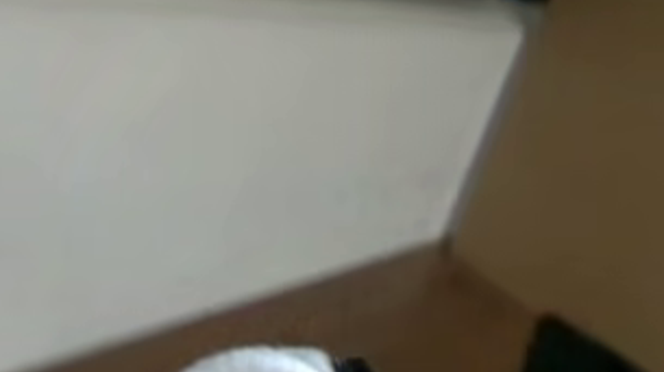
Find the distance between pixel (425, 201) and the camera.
1.046 m

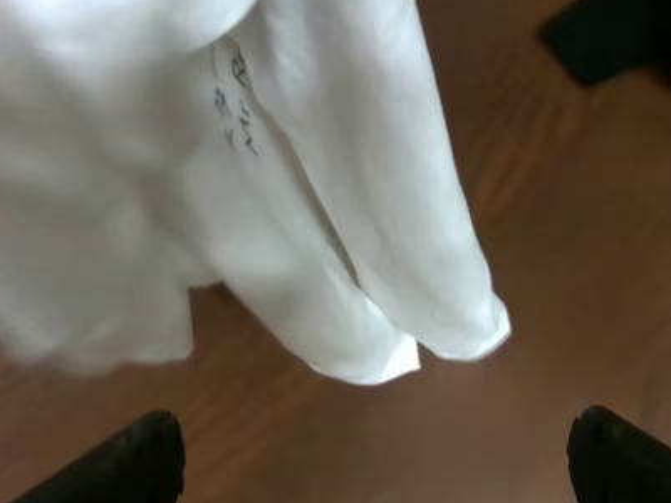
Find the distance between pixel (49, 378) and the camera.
0.477 m

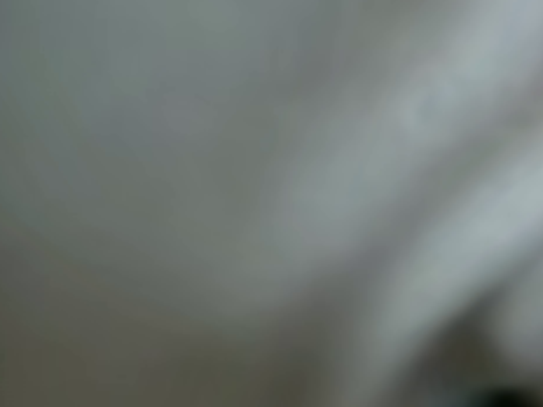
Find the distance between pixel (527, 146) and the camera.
0.115 m

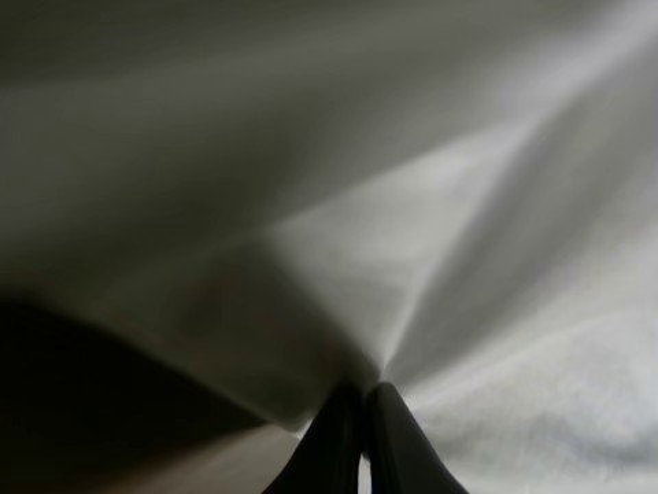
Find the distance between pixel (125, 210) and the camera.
0.078 m

